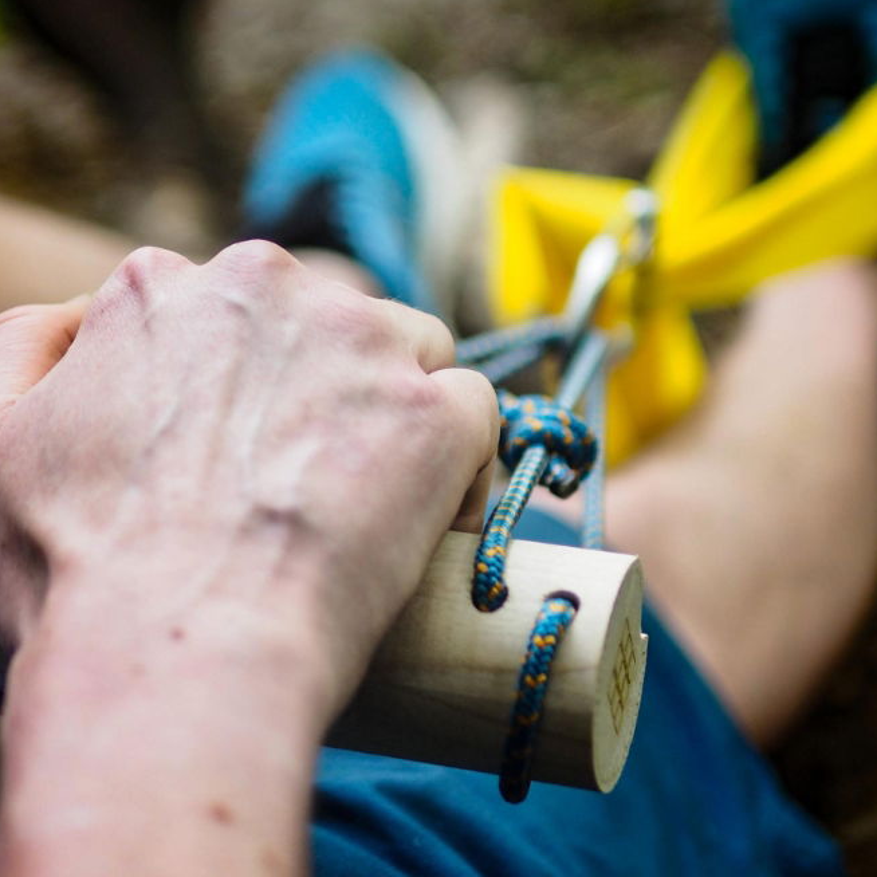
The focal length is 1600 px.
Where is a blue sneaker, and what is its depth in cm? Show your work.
Location: (365, 174)
Edge pixels: (295, 81), (451, 306)
Size in the image = √((451 − 295)² + (306 − 81)²) = 274 px
Actual size ≈ 14.6 cm
Depth = focal length × actual size ÷ size in the image = 1600 × 14.6 ÷ 274 = 85.3 cm
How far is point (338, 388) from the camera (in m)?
0.335
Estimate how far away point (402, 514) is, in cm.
32.6
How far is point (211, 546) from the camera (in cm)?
31.7
